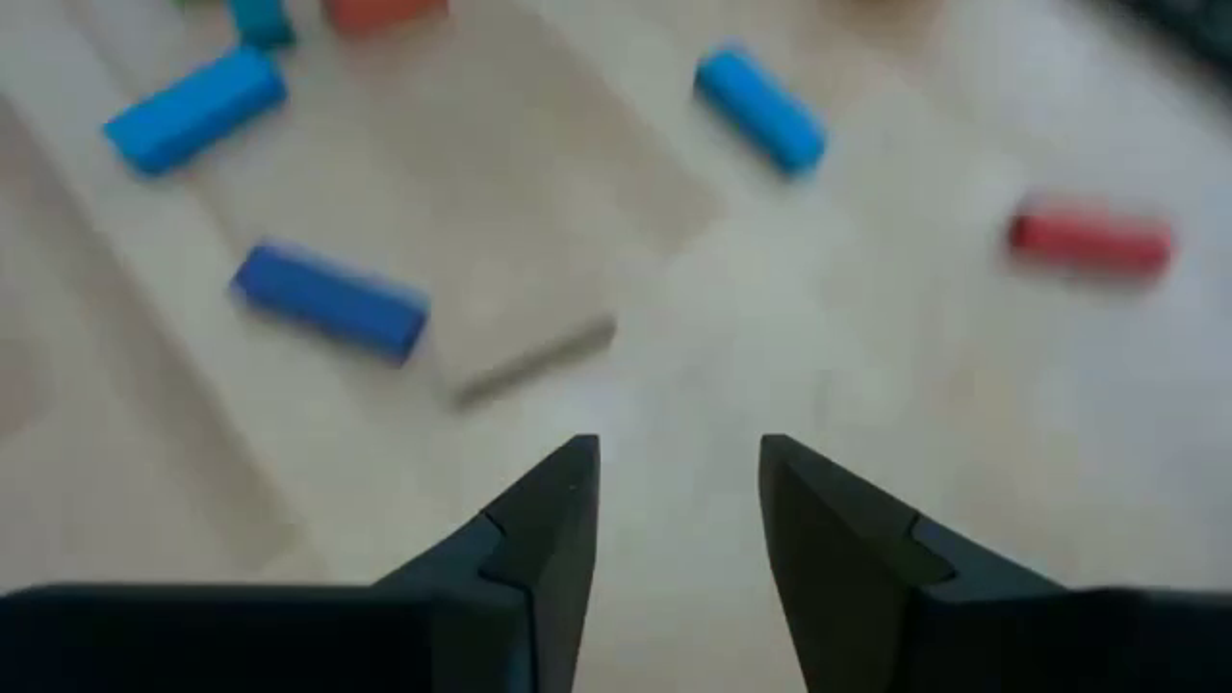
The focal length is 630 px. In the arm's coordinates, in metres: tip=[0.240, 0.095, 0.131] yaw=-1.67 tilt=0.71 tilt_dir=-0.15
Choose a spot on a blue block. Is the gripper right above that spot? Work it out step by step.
Blue block: pixel (206, 104)
Going straight down, the gripper lands at: (628, 524)
Error right in the picture ≈ -0.194 m
Error up in the picture ≈ 0.183 m
Picture right, in the arm's axes = (cos(yaw), sin(yaw)) = (cos(-1.67), sin(-1.67)) = (-0.099, -0.995)
Picture up, in the arm's axes = (-sin(yaw), cos(yaw)) = (0.995, -0.099)
Move = error right × picture right + error up × picture up = -0.194 × (-0.099, -0.995) + 0.183 × (0.995, -0.099) = (0.201, 0.175) m
Target = tip + move = (0.240, 0.095) + (0.201, 0.175) = (0.441, 0.270) m
Length of the move = √(0.201² + 0.175²) = 0.267 m
Lined up (within 0.02 m)? 0.267 ≥ 0.02, so no
